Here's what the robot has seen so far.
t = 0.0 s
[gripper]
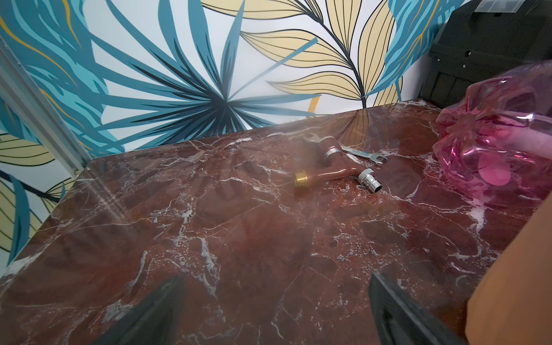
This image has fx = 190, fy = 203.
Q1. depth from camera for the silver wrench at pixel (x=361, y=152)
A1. Looks like 33.5 cm.

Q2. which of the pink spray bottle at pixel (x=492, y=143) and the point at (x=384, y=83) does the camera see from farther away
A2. The point at (x=384, y=83) is further.

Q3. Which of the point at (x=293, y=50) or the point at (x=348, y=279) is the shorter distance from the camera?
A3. Going with the point at (x=348, y=279).

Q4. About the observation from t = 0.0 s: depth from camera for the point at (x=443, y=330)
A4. Its depth is about 6.1 cm.

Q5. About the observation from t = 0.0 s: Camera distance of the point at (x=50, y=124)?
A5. It's roughly 34.5 cm from the lens.

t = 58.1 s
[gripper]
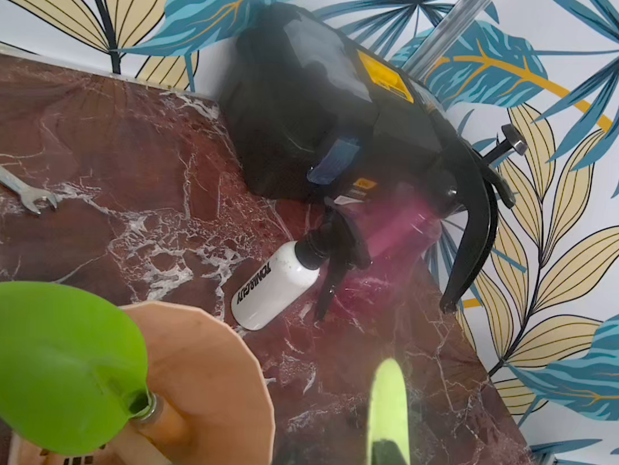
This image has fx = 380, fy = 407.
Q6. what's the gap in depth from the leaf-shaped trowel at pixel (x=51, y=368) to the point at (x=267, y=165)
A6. It's 33.1 cm deeper.

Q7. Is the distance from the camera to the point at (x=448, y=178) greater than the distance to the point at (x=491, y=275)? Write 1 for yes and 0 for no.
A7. 0

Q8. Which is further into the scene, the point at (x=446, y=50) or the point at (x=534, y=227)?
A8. That's the point at (x=446, y=50).

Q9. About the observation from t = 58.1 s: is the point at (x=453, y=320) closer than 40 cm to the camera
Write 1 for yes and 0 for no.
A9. 0

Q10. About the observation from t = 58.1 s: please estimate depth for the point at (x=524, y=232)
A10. About 68.7 cm from the camera.

